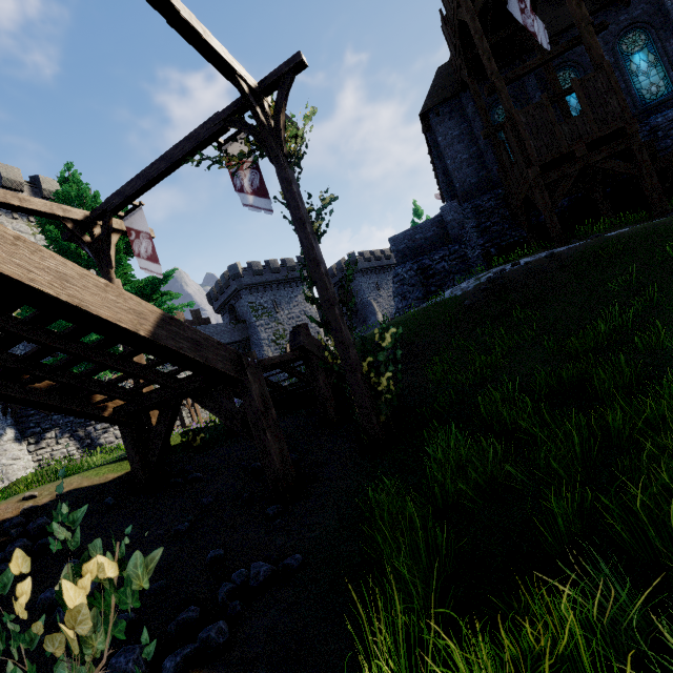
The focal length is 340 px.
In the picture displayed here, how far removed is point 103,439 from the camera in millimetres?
25094

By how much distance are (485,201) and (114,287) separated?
1948cm

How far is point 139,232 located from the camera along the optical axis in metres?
9.25

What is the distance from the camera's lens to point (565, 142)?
11.8 metres

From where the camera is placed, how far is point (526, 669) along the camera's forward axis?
1.92 meters

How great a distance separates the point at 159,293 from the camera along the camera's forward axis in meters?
12.8

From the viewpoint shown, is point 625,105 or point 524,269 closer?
point 524,269

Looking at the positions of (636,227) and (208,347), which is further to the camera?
(636,227)

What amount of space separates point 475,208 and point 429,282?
189 inches

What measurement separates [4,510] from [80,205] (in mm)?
9716

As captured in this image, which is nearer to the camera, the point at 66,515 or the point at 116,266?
the point at 66,515

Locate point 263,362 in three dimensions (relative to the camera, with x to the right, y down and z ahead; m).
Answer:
(-1.45, 0.51, 6.68)

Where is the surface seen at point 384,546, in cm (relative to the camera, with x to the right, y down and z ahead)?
(47, 205, 329)

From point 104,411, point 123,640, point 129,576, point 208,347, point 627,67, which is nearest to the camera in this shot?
point 129,576

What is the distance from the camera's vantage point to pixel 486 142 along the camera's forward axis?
734 inches

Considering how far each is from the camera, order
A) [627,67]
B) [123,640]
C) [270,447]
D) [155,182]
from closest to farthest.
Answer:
[123,640] < [270,447] < [155,182] < [627,67]

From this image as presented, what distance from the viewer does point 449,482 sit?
3.88 metres

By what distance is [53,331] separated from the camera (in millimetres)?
4398

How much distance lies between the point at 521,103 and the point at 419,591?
76.2 ft

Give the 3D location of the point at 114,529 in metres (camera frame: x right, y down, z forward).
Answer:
(-3.67, 3.19, 5.56)

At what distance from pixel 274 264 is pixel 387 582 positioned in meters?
43.8

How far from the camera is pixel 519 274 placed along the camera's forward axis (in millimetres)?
10078

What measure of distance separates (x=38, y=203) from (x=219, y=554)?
8.88 meters
